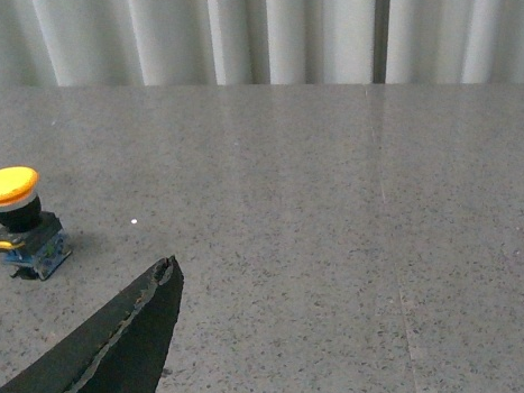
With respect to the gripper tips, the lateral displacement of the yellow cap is 21 cm to the left.
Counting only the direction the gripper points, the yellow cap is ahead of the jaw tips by 17 cm.
